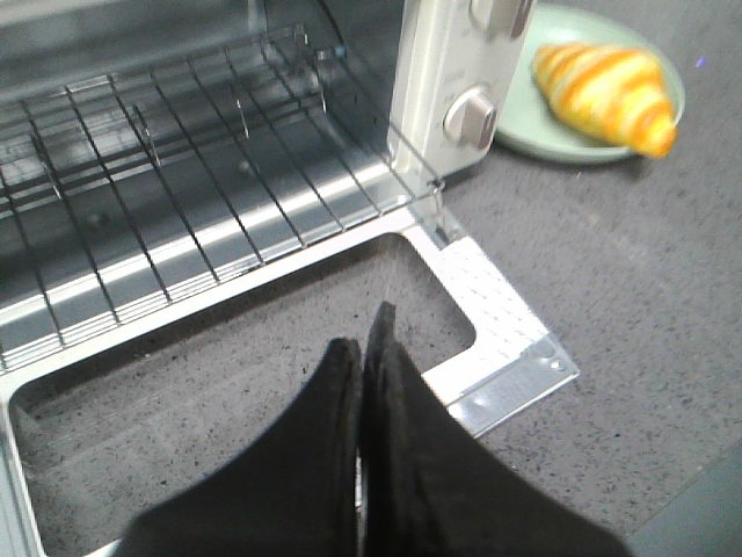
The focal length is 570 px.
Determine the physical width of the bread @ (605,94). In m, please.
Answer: 0.070 m
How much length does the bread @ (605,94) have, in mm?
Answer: 99 mm
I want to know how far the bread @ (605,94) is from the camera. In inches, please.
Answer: 16.3 in
